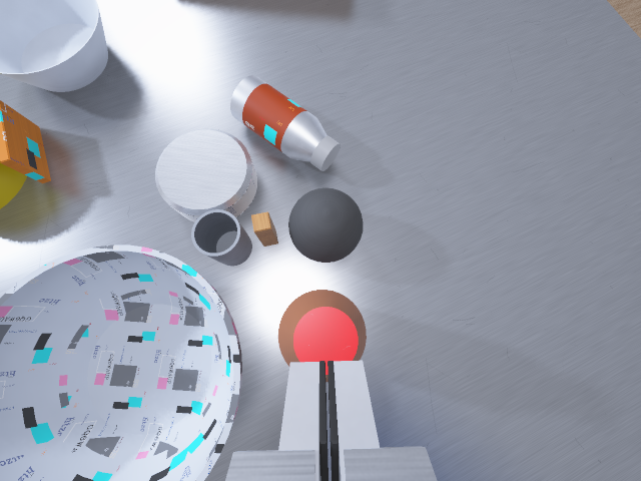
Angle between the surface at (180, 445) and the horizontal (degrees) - 51 degrees
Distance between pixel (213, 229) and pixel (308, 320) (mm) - 154mm
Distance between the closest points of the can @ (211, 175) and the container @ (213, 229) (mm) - 6mm
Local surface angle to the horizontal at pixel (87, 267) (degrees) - 74 degrees
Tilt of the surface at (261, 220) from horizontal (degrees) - 0 degrees
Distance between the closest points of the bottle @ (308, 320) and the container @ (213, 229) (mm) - 63mm
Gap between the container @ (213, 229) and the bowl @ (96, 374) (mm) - 13mm
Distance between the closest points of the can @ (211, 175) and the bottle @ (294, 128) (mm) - 20mm
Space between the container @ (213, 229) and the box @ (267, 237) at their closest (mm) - 10mm
